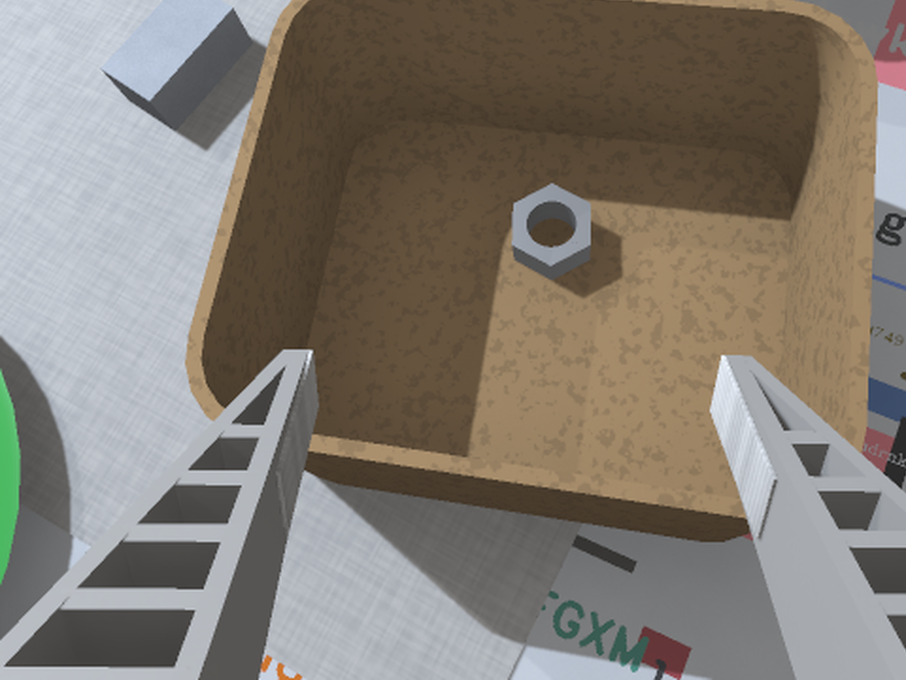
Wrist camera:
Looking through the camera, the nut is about 293 mm away.
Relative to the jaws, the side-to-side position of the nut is 18 mm right.
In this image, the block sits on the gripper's left.
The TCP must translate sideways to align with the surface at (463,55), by 11 mm left.
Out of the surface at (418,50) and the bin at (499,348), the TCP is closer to the bin.
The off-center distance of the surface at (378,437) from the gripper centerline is 40 mm left.
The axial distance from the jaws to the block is 187 mm.
